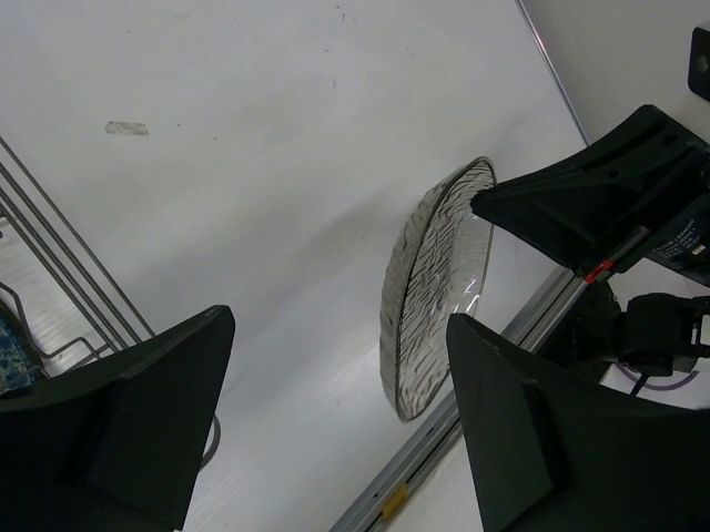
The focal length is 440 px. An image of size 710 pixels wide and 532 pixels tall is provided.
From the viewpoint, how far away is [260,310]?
38.6 cm

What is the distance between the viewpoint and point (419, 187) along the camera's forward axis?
19.18 inches

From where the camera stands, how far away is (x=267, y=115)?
0.407m

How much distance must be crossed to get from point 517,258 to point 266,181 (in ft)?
1.098

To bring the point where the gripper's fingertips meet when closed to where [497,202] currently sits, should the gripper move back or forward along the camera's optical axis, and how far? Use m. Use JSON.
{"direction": "forward", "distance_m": 0.126}

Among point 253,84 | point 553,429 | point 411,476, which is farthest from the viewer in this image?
point 411,476

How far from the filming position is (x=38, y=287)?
308mm

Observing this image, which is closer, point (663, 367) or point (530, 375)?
point (530, 375)

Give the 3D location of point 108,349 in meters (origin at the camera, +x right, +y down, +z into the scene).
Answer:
(-0.185, 0.060, 0.325)

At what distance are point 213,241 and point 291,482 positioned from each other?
0.732 ft

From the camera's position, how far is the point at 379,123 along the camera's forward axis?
47.0cm

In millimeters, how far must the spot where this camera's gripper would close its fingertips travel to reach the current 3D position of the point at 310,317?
263

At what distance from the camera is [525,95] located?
23.52 inches

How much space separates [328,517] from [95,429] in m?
0.381

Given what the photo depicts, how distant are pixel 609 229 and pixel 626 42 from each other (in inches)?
19.48

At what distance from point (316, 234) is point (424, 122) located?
196 millimetres

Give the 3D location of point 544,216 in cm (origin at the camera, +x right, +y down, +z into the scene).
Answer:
(12.1, -3.4, 27.8)

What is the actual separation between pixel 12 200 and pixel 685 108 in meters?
0.784

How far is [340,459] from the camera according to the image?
408 mm

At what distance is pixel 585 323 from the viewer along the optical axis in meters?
0.564

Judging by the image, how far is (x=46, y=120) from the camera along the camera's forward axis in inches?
12.62

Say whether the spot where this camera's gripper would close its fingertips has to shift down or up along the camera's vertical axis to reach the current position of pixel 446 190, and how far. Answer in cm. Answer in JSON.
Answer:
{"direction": "up", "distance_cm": 5.7}

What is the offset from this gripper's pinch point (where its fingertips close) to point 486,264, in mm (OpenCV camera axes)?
(100, -21, 161)

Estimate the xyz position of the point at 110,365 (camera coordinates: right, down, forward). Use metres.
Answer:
(-0.052, 0.020, 0.093)

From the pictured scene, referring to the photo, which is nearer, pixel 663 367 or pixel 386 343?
pixel 386 343

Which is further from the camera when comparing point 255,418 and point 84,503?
point 255,418

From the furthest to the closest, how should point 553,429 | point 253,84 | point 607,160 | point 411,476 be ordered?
point 411,476 > point 253,84 > point 607,160 > point 553,429
